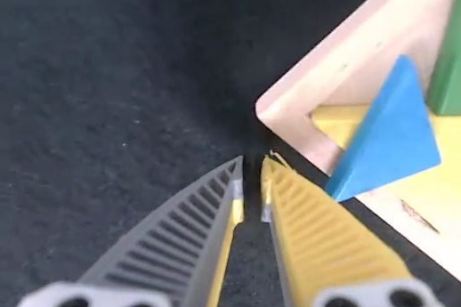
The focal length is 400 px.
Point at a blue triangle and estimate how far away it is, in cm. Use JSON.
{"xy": [387, 133], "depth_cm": 11.1}
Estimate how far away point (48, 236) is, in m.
0.14
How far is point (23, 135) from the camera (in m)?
0.11
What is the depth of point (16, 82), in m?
0.10
